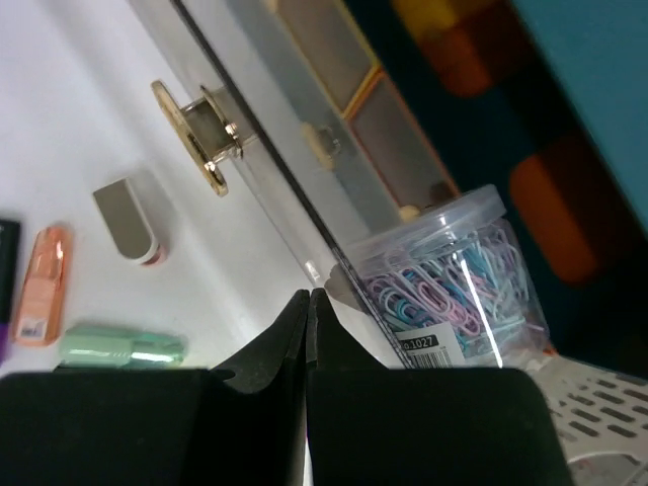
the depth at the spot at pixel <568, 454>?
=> Approximately 276 millimeters.
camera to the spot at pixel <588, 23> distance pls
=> Approximately 116 millimeters.
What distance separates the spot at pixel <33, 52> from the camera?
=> Approximately 297 millimeters.
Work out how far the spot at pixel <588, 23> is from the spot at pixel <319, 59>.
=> Approximately 151 millimeters.
